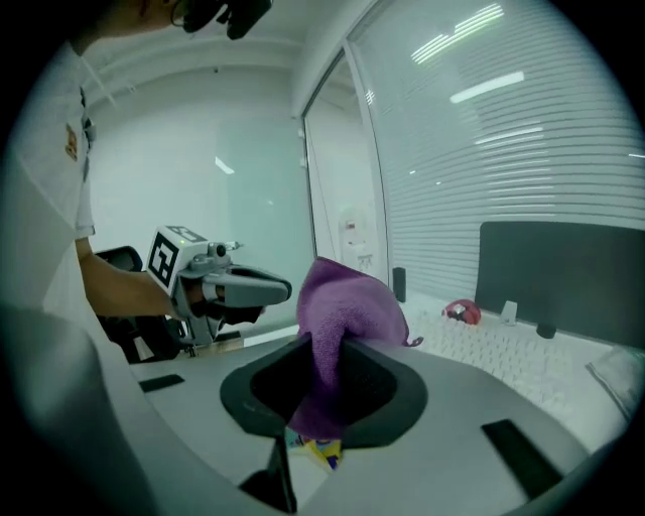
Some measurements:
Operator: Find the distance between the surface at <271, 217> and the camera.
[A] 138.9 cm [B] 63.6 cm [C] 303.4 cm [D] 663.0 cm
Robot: [A]
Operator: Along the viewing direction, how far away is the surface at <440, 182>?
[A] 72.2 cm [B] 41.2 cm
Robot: [B]
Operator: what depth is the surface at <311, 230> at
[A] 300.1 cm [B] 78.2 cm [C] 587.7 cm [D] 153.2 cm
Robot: [D]
